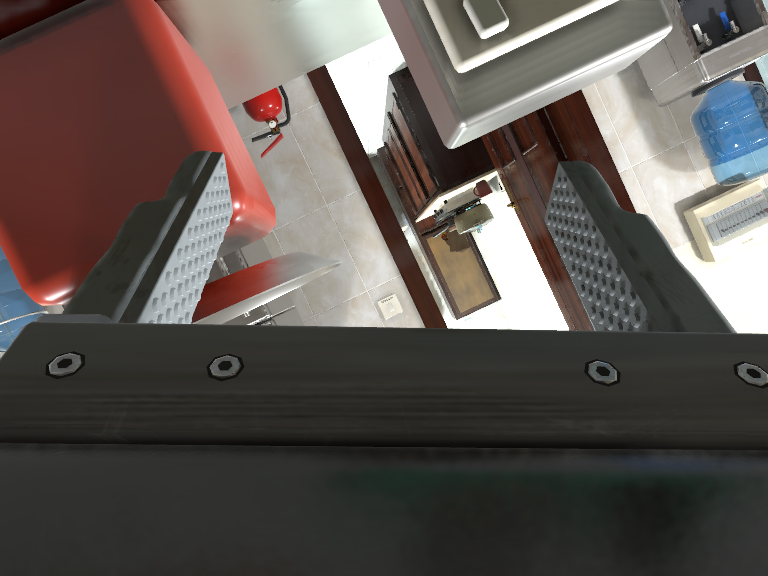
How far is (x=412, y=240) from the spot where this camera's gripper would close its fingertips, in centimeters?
565.5

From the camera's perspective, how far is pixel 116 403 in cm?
6.7

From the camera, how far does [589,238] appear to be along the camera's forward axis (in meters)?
0.134

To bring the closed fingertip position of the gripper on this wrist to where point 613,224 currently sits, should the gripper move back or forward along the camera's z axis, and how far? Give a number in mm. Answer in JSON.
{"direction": "back", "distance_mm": 33}

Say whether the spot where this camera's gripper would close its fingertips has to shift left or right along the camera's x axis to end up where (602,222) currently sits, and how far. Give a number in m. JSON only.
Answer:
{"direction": "right", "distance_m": 0.050}

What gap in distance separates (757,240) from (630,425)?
270.5cm

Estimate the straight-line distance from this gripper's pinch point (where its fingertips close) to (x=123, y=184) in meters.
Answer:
0.250

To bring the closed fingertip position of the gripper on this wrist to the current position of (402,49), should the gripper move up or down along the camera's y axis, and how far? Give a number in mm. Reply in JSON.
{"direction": "up", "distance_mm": 83}

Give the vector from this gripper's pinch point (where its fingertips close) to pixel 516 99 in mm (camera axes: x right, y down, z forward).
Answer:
(52, -48, 64)

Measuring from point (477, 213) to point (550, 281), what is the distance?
0.830 m

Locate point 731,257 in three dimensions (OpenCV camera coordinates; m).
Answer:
(1.503, -0.132, 2.360)

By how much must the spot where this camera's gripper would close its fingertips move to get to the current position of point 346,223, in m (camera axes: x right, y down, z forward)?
(-0.161, -0.243, 2.149)

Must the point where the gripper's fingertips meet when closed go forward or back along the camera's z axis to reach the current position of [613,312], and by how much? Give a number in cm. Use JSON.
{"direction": "back", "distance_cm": 4.3}

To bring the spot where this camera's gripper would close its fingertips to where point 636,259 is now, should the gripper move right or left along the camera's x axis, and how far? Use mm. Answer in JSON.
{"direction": "right", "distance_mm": 52}

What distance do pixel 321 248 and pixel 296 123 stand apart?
53.4 cm

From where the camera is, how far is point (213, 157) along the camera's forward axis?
0.492 ft

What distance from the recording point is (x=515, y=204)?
330.6 centimetres

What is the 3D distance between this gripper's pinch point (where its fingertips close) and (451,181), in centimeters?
343.5

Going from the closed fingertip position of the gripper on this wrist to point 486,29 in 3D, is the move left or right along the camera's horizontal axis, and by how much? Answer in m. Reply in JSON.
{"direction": "right", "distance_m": 0.037}

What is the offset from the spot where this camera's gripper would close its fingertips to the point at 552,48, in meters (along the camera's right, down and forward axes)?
(0.067, -0.069, 0.063)
